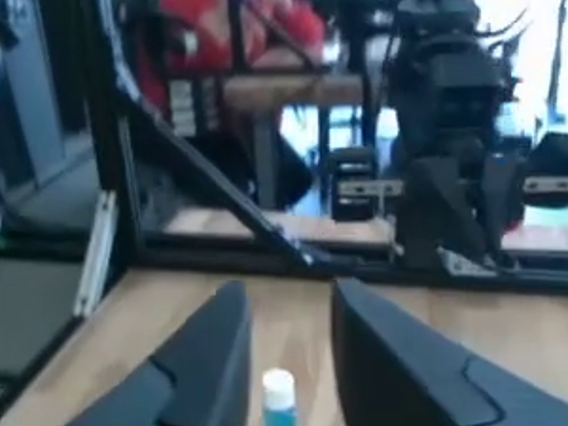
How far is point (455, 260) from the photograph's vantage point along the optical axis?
70.4cm

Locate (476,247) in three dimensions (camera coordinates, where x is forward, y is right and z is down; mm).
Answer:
(434, 131, 23)

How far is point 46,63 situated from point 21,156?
642mm

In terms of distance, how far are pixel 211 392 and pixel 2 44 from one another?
36.42 inches

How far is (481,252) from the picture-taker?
17.12 inches

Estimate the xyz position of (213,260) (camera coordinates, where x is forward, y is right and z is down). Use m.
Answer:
(0.771, -0.090, 0.059)

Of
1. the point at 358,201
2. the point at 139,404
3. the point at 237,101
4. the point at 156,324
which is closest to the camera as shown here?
the point at 139,404

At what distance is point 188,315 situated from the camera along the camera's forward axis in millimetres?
688

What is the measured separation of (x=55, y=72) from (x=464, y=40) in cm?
349.9

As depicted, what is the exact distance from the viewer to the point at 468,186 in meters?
0.447

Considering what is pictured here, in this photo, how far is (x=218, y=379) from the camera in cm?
6.9

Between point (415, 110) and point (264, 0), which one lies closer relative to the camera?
point (415, 110)

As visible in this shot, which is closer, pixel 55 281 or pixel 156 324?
pixel 156 324

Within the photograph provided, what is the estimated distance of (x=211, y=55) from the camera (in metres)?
1.807

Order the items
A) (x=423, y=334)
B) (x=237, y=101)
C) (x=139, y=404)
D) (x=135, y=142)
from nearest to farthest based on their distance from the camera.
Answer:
1. (x=139, y=404)
2. (x=423, y=334)
3. (x=135, y=142)
4. (x=237, y=101)

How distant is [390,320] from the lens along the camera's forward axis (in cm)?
8.9

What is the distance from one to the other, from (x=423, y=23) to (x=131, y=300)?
44.0cm

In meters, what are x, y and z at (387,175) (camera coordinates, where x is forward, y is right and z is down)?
(0.462, 0.075, -0.028)

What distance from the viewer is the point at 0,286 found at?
0.772 metres

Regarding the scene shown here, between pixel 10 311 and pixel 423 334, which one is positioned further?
pixel 10 311

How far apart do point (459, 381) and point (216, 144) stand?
6.069 feet

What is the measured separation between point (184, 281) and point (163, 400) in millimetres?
702

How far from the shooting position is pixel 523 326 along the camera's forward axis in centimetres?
63.8
